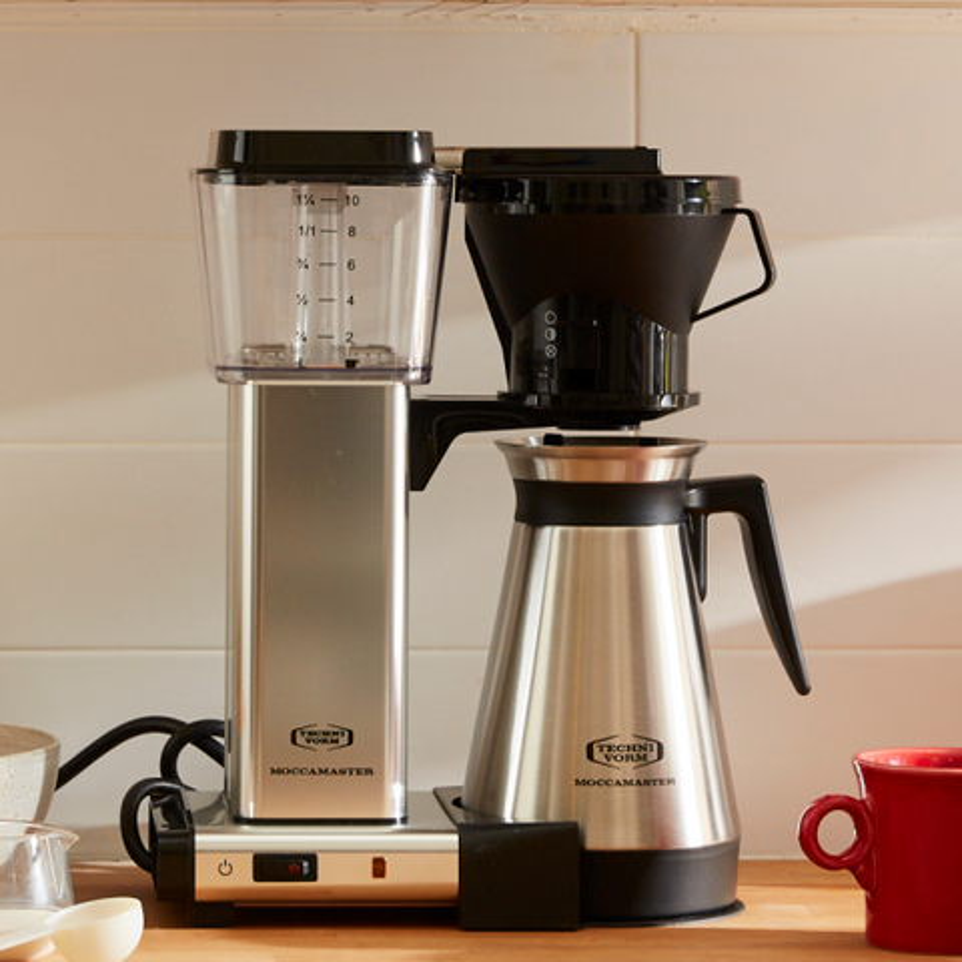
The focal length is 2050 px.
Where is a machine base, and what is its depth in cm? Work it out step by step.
Position in the image: (427, 868)
Edges: (151, 848), (732, 888)
Size in pixels = sqrt((732 - 151)**2 + (888 - 848)**2) = 582 px
Physical size ~ 28.1 cm
Depth = focal length * physical size / size in pixels = 2050 * 28.1 / 582 = 99.0 cm
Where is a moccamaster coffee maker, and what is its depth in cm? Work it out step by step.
Position in the image: (578, 546)
Edges: (427, 137), (482, 924)
Size in pixels = sqrt((482 - 427)**2 + (924 - 137)**2) = 789 px
Physical size ~ 38.8 cm
Depth = focal length * physical size / size in pixels = 2050 * 38.8 / 789 = 100.8 cm
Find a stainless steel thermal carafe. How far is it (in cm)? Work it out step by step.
Position in the image: (620, 668)
Edges: (612, 439), (628, 916)
Size in pixels = sqrt((628 - 612)**2 + (916 - 439)**2) = 477 px
Physical size ~ 23.5 cm
Depth = focal length * physical size / size in pixels = 2050 * 23.5 / 477 = 101.0 cm
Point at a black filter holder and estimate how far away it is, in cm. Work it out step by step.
Position in the image: (598, 271)
Edges: (498, 151), (694, 403)
Size in pixels = sqrt((694 - 498)**2 + (403 - 151)**2) = 319 px
Physical size ~ 15.7 cm
Depth = focal length * physical size / size in pixels = 2050 * 15.7 / 319 = 100.9 cm
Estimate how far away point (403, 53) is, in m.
1.193
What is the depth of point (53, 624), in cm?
120.0
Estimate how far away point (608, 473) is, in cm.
100.7
